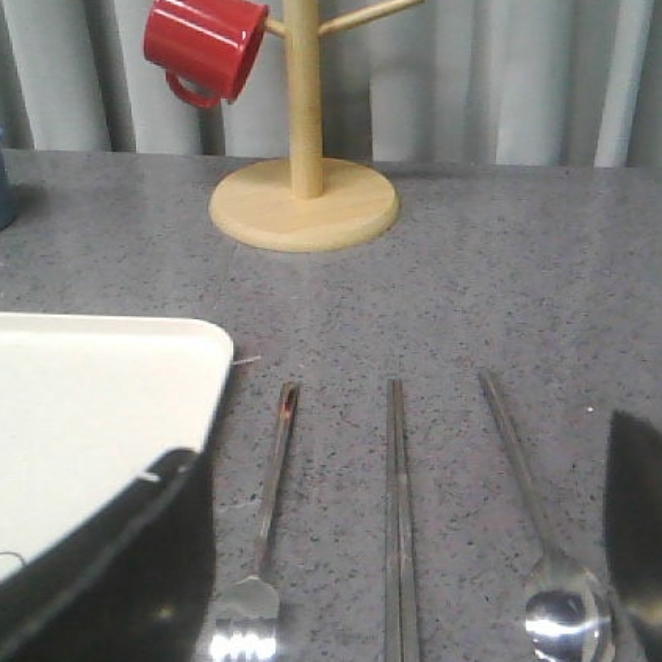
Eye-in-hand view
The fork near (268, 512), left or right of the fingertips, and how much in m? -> 0.065 metres to the left.
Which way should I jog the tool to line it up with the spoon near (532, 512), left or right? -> Right.
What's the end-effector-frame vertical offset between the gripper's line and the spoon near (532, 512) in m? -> 0.155 metres down.
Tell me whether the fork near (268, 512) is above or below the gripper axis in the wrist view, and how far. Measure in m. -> 0.152 metres down.
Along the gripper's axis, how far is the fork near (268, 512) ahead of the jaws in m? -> 0.199 metres.
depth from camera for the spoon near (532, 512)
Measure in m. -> 0.361 metres.
